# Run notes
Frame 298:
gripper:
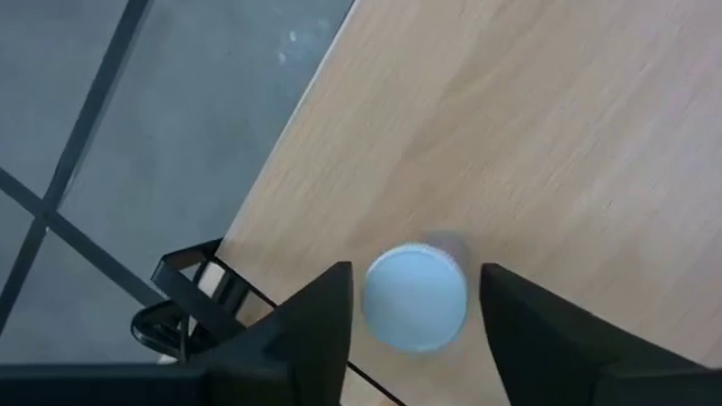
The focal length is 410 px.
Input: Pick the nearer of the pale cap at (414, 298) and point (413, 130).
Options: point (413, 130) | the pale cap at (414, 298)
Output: the pale cap at (414, 298)
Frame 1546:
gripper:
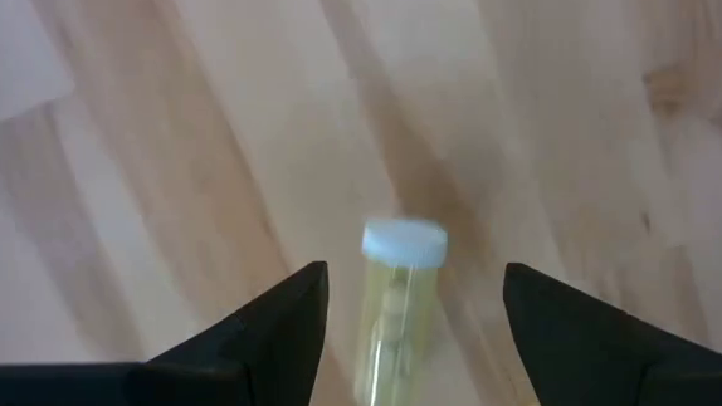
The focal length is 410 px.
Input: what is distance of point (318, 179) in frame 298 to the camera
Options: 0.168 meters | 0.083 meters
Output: 0.168 meters
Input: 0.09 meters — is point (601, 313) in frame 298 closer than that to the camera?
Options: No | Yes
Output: No
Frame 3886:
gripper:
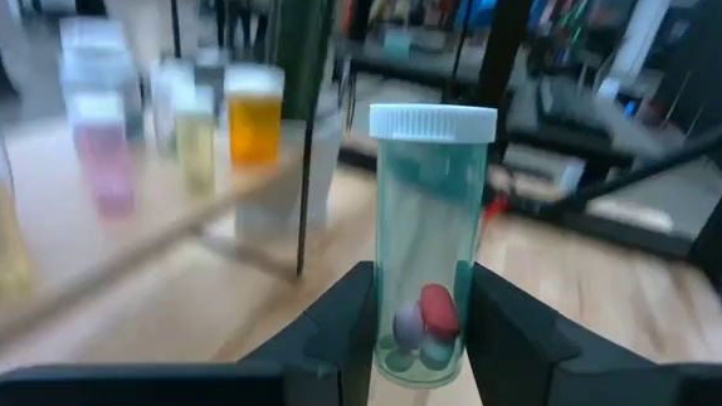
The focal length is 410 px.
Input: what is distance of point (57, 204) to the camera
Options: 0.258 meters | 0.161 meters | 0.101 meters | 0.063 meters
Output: 0.258 meters
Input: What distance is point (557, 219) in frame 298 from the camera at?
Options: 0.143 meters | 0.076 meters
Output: 0.143 meters
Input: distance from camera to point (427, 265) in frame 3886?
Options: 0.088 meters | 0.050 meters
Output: 0.088 meters
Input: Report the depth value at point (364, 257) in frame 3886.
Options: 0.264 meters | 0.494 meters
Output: 0.494 meters
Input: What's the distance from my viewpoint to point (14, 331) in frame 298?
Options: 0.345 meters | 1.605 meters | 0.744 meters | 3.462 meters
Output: 1.605 meters
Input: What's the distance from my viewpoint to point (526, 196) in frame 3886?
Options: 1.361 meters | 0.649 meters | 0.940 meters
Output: 0.649 meters
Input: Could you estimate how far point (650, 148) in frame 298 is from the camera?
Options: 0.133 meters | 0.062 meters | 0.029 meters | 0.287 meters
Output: 0.133 meters
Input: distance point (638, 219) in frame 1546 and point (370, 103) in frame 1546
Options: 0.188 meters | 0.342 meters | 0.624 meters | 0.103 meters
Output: 0.103 meters
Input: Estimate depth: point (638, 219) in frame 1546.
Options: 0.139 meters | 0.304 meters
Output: 0.139 meters
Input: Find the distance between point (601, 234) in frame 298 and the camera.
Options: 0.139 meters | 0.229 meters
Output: 0.139 meters
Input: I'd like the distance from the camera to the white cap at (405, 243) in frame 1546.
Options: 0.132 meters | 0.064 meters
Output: 0.132 meters
